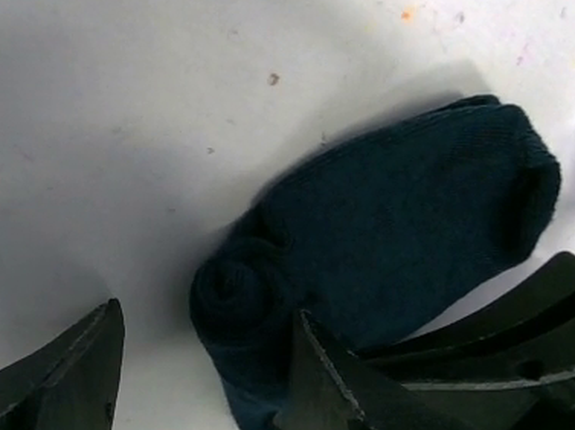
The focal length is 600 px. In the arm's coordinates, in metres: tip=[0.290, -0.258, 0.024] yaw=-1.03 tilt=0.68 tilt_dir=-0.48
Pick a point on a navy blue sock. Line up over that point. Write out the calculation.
Navy blue sock: pixel (401, 218)
Spot straight below the gripper: (182, 298)
Gap right in the picture ≈ 0.070 m
Gap up in the picture ≈ 0.007 m
Picture right, in the arm's axes = (cos(yaw), sin(yaw)) = (cos(-1.03), sin(-1.03)) = (0.515, -0.857)
Picture up, in the arm's axes = (-sin(yaw), cos(yaw)) = (0.857, 0.515)
Move = gap right * picture right + gap up * picture up = 0.070 * (0.515, -0.857) + 0.007 * (0.857, 0.515) = (0.042, -0.056) m
Target = tip + move = (0.290, -0.258) + (0.042, -0.056) = (0.332, -0.314) m
Distance to move = sqrt(0.042^2 + (-0.056)^2) = 0.070 m
Lined up already (within 0.02 m)? 0.070 >= 0.02, so no
